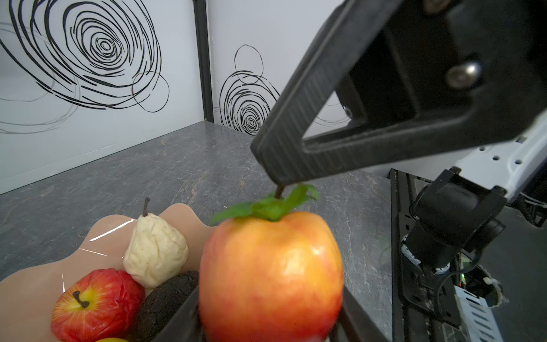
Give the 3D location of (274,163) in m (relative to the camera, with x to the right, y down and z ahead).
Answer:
(0.001, -0.003, 0.065)

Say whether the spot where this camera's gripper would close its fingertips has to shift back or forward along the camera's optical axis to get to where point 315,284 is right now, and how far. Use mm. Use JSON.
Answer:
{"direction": "back", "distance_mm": 33}

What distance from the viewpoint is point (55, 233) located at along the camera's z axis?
31.8 centimetres

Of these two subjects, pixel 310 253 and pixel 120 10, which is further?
pixel 120 10

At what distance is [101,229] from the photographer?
10.28 inches

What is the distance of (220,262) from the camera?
0.206ft

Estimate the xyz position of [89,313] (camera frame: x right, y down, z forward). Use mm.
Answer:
(-171, 122, 178)

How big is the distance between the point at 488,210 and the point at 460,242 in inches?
2.07

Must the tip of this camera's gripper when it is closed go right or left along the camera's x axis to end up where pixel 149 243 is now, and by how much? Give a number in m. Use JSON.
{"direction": "left", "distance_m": 0.140}

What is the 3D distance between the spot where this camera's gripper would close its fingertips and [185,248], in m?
0.20

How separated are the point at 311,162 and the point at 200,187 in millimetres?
422

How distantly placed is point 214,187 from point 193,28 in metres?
0.57

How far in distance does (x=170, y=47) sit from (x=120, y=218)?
57.8 centimetres

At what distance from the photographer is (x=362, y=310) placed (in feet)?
0.24

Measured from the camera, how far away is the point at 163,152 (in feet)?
1.82

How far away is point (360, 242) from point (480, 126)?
13.47 inches

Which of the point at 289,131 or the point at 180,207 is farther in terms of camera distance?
the point at 180,207

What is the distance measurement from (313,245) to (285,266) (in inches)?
0.53

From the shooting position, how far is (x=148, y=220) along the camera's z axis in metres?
0.22

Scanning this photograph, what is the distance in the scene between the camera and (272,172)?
6.6cm

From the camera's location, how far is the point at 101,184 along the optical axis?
0.42m

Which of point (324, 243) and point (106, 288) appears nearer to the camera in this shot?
point (324, 243)

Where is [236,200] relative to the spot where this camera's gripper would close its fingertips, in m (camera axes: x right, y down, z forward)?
(-0.078, 0.004, 0.326)

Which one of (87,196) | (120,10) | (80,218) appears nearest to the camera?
(80,218)

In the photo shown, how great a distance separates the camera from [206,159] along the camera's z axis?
54.5 cm

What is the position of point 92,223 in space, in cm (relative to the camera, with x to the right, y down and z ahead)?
(-32.2, 8.2, 34.1)

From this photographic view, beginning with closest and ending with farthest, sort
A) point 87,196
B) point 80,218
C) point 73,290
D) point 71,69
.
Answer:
1. point 73,290
2. point 80,218
3. point 87,196
4. point 71,69
